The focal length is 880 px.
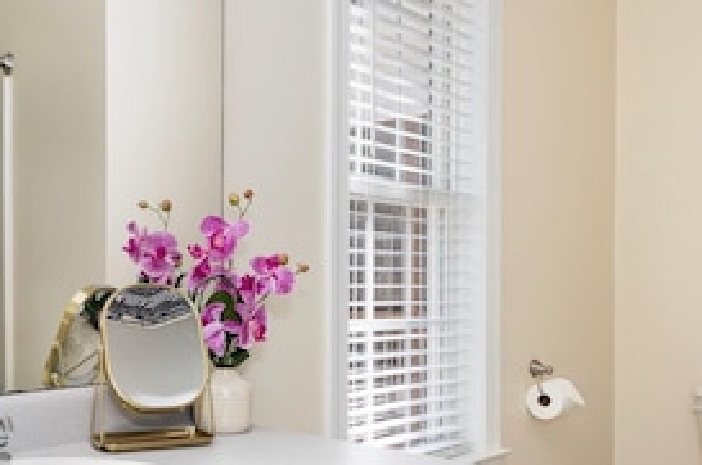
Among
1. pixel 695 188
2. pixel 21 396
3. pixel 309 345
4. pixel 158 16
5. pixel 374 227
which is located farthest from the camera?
pixel 695 188

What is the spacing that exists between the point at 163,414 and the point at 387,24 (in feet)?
4.20

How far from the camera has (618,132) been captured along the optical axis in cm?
356

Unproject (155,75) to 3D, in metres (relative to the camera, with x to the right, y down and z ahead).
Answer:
(-0.36, -0.29, 1.60)

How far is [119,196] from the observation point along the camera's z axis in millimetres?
1541

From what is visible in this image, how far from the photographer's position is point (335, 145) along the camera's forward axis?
2.04 m

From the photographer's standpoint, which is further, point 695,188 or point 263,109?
point 695,188

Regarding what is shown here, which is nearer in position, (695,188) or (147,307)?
(147,307)

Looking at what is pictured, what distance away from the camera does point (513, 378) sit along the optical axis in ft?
9.27

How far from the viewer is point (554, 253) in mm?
3105

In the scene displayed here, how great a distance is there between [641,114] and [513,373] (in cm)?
125

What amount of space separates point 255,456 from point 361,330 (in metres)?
0.89

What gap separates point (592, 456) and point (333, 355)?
170 centimetres

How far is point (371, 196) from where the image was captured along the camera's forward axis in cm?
229

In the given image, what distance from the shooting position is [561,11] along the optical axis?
3.17m

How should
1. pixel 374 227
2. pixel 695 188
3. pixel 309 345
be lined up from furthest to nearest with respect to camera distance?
pixel 695 188 → pixel 374 227 → pixel 309 345

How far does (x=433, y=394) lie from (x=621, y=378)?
1235mm

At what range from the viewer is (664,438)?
344 cm

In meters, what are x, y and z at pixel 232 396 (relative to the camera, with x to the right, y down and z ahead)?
(-0.21, 0.29, 1.55)

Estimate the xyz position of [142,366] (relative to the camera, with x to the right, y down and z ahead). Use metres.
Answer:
(-0.35, 0.22, 1.44)

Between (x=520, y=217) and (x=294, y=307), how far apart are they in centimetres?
118

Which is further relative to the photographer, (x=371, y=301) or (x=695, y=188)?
(x=695, y=188)

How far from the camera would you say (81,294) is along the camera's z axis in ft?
4.82
